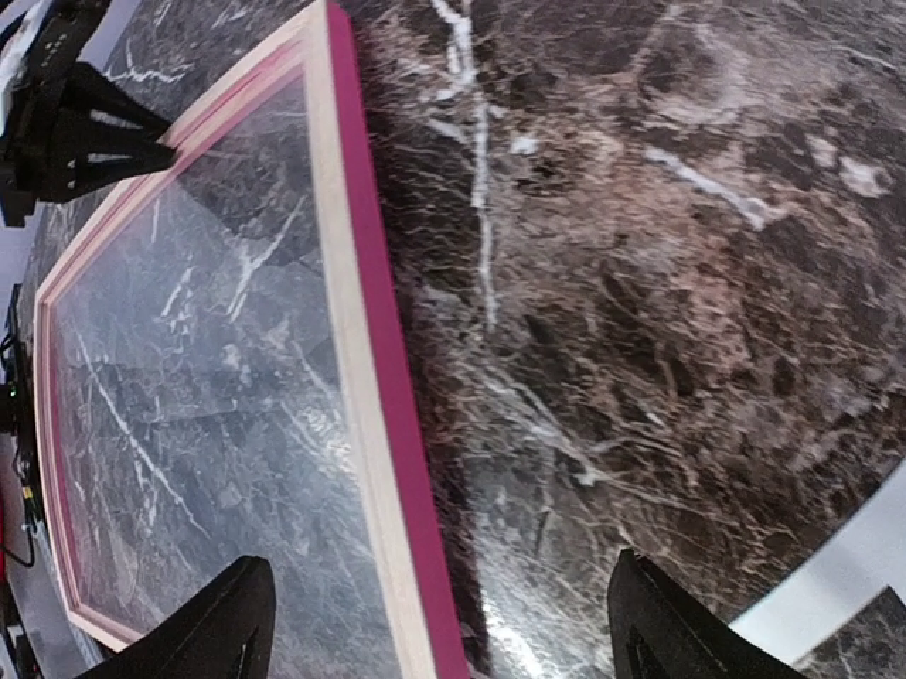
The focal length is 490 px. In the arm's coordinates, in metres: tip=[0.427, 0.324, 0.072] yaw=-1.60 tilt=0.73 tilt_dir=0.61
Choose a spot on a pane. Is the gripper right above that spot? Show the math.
Pane: at (205, 442)
Spot straight below the gripper: (525, 526)
Offset right in the image ~ -0.167 m
Offset up in the image ~ 0.016 m
Image right, in the arm's axes = (cos(yaw), sin(yaw)) = (cos(-1.60), sin(-1.60)) = (-0.029, -1.000)
Image up, in the arm's axes = (-sin(yaw), cos(yaw)) = (1.000, -0.029)
Move = offset right * image right + offset up * image up = -0.167 * (-0.029, -1.000) + 0.016 * (1.000, -0.029) = (0.021, 0.167) m
Goal = tip + move = (0.427, 0.324) + (0.021, 0.167) = (0.448, 0.491) m
Distance to move = sqrt(0.021**2 + 0.167**2) = 0.168 m
Lined up (within 0.02 m)? 0.168 >= 0.02, so no
